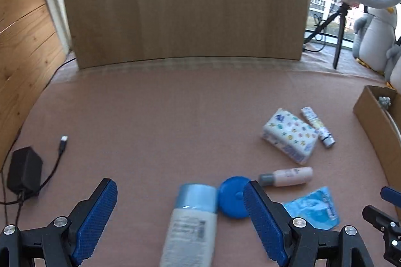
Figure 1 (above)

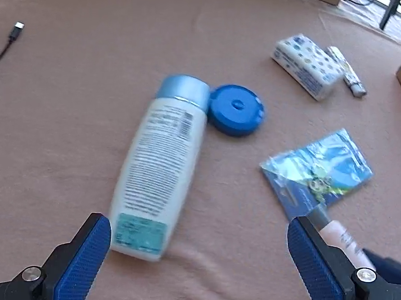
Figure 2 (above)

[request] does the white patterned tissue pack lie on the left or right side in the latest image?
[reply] Right.
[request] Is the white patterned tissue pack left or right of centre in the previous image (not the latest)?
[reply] Right.
